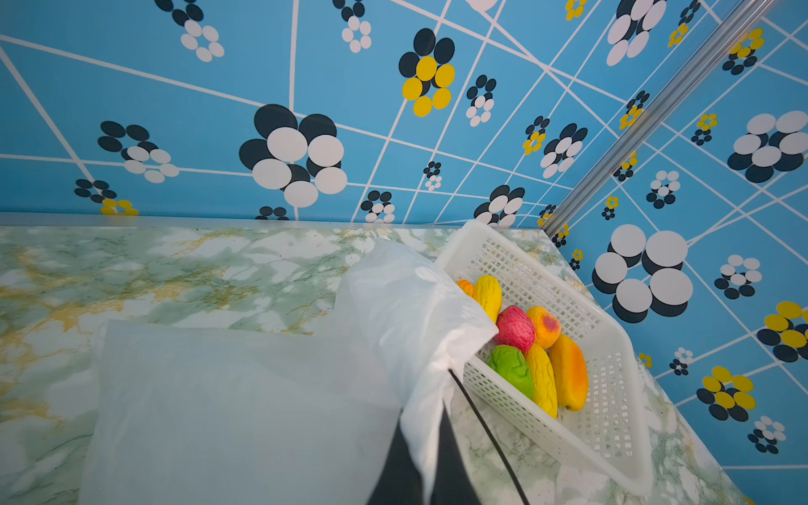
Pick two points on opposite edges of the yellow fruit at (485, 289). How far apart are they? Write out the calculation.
True span ~ 5.8 cm
Edges: (478, 280), (500, 307)
Span in the image = sqrt((500 - 478)**2 + (307 - 280)**2) = 35 px
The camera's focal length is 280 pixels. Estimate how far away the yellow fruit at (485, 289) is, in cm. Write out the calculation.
Distance from the camera = focal length * true span / span in the image = 280 * 5.8 / 35 = 46.4 cm
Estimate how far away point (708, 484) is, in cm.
49.0
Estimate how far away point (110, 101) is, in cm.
32.1
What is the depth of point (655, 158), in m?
0.671
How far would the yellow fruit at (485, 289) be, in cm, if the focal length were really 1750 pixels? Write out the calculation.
Distance from the camera = focal length * true span / span in the image = 1750 * 5.8 / 35 = 290.0 cm
